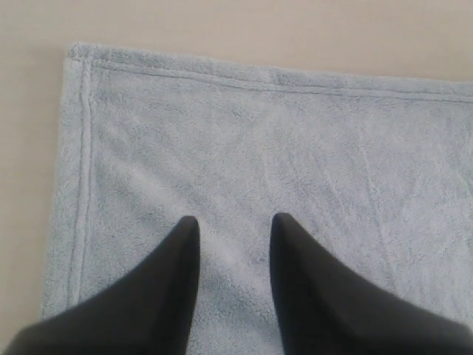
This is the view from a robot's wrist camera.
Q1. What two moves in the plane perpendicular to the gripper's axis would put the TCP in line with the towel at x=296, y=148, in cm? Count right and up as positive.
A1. 5.1, -2.8

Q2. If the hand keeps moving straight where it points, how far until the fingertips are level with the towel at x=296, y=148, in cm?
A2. 19.7

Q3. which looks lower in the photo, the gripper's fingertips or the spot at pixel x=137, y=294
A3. the spot at pixel x=137, y=294

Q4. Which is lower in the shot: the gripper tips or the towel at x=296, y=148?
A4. the gripper tips

